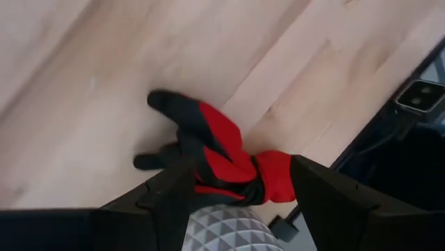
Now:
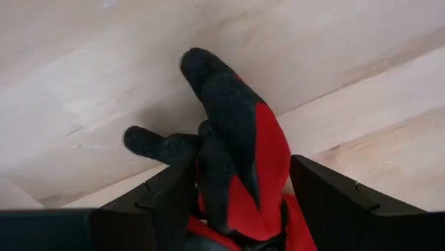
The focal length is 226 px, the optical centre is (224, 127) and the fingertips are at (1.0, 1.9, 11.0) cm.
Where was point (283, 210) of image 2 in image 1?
[253, 161]
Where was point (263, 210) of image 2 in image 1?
[236, 162]
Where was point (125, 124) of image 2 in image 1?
[131, 157]
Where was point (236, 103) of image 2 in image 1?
[189, 111]
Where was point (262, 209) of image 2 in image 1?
[234, 161]
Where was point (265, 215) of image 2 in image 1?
[239, 165]
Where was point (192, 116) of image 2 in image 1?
[169, 130]
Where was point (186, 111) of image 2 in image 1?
[164, 128]
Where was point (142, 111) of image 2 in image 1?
[137, 143]
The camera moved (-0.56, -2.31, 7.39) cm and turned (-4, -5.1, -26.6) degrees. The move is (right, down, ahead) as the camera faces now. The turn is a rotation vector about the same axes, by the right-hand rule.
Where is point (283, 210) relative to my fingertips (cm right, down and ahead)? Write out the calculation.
Match in image 1: (253, 161)
Lens distortion: small
With the camera's turn undone = (253, 161) rotated by (4, 5.1, 26.6) degrees = (258, 160)
Disparity in y = 160 − 210 = -50 px
Pixels from centre = 160 − 127 = 33 px
Depth = (focal length × move down − pixels from centre × move ahead) ÷ disparity = (226 × (-2.31) − 33 × 7.39) ÷ (-50) = (-522.06 − 243.87) ÷ (-50) = -765.93 ÷ (-50) = 15.3 cm
Right of the camera = (x − centre x) × depth ÷ focal length = (283 − 224) × 15.3 ÷ 226 = 4.0 cm
Down from the camera = (y − centre y) × depth ÷ focal length = (210 − 127) × 15.3 ÷ 226 = 5.6 cm
Offset = (right, down, depth) − fingertips = (4.0, 5.6, 15.3) − (1.0, 1.9, 11.0) = (3.0, 3.7, 4.3) cm
Between the fingers? no
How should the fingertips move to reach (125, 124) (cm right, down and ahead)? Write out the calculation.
Match in image 1: (131, 157)
Lens distortion: small
With the camera's turn undone = (131, 157) rotated by (4, 5.1, 26.6) degrees = (153, 102)
Disparity in x = 153 − 125 = 28 px
Pixels from centre = 153 − 224 = -71 px
Depth = (focal length × move right − pixels from centre × move ahead) ÷ disparity = (226 × (-0.56) − (-71) × 7.39) ÷ 28 = (-126.56 − (-524.69)) ÷ 28 = 398.13 ÷ 28 = 14.2 cm
Right of the camera = (x − centre x) × depth ÷ focal length = (125 − 224) × 14.2 ÷ 226 = -6.2 cm
Down from the camera = (y − centre y) × depth ÷ focal length = (124 − 127) × 14.2 ÷ 226 = -0.2 cm
Offset = (right, down, depth) − fingertips = (-6.2, -0.2, 14.2) − (1.0, 1.9, 11.0) = (-7.2, -2.1, 3.2) cm
Between the fingers? no
